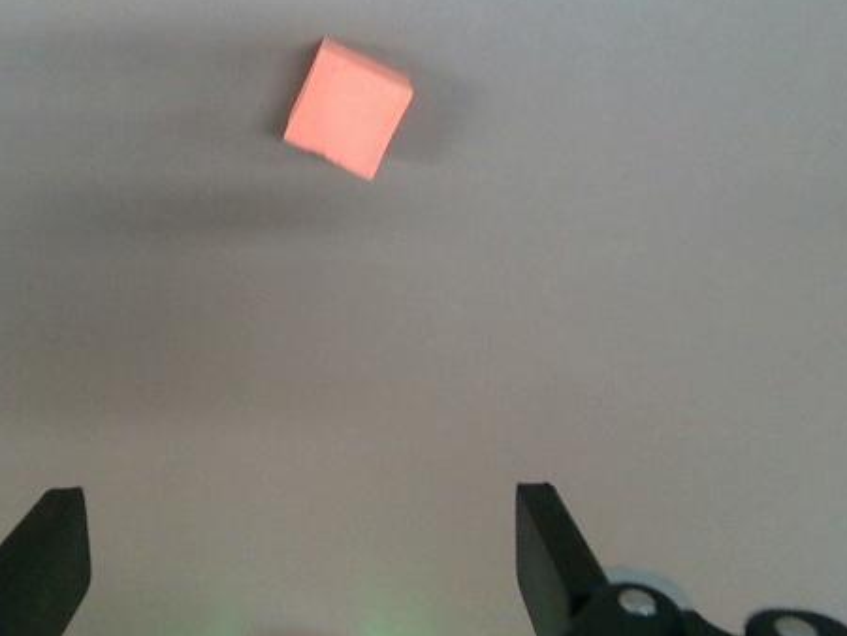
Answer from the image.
How broad is the orange block seen at <352, 102> in meters? 0.062
